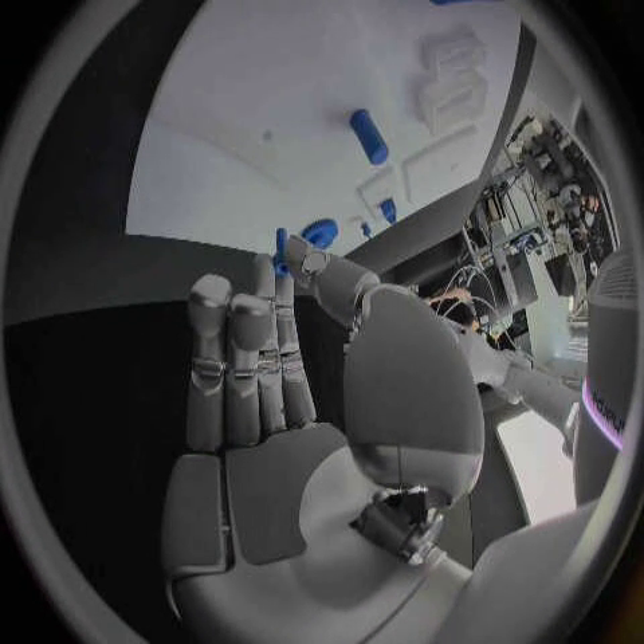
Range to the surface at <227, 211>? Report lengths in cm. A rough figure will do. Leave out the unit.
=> 16
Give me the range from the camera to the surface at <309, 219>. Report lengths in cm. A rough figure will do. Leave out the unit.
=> 24
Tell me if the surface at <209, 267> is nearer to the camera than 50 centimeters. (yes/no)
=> yes
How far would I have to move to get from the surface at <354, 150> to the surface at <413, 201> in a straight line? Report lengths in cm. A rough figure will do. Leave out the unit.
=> 18
